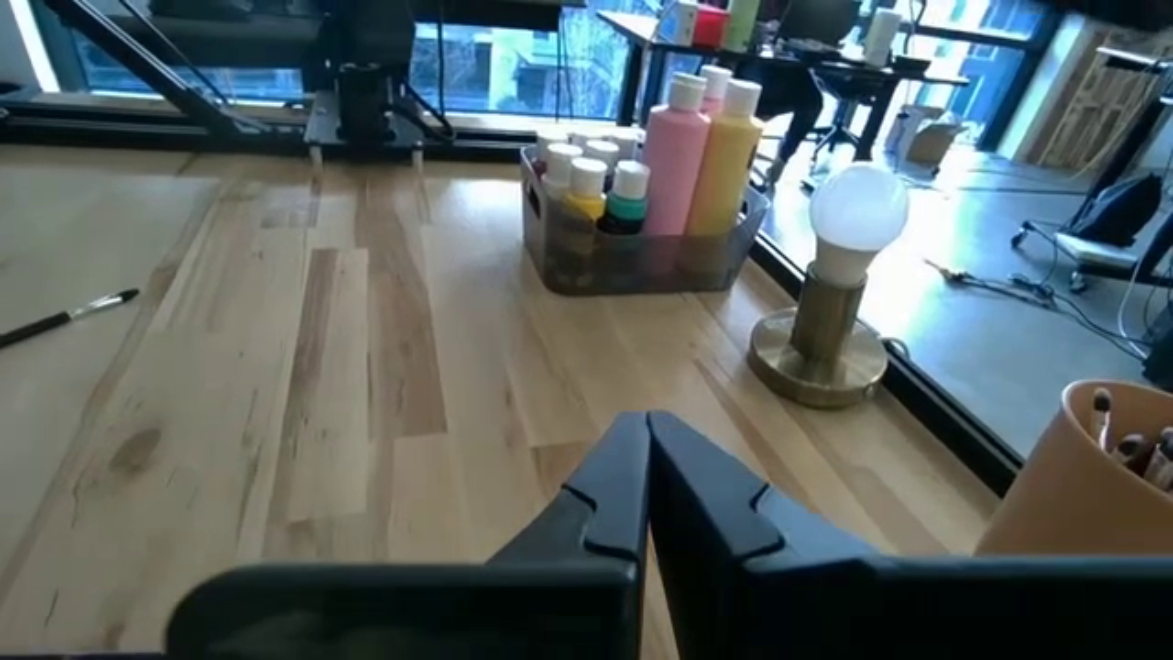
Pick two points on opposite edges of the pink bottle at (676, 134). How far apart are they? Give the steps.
True size ≈ 12.4 cm
Edge pixels: (654, 233), (690, 76)
Size in pixels = √((690 − 654)² + (233 − 76)²) = 161 px
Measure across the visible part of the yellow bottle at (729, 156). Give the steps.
True size ≈ 12.3 cm
Edge pixels: (711, 233), (748, 82)
Size in pixels = √((748 − 711)² + (233 − 82)²) = 155 px
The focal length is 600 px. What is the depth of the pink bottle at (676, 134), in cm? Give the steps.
Depth = focal length × true size ÷ size in pixels = 600 × 12.4 ÷ 161 = 46.2 cm
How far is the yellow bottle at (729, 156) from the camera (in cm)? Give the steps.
Depth = focal length × true size ÷ size in pixels = 600 × 12.3 ÷ 155 = 47.6 cm
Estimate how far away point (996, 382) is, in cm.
204.2
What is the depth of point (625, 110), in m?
2.628
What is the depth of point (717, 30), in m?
2.216
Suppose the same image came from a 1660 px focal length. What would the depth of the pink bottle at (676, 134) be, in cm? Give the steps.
Depth = focal length × true size ÷ size in pixels = 1660 × 12.4 ÷ 161 = 127.9 cm
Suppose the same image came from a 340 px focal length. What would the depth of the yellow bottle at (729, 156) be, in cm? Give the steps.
Depth = focal length × true size ÷ size in pixels = 340 × 12.3 ÷ 155 = 27.0 cm
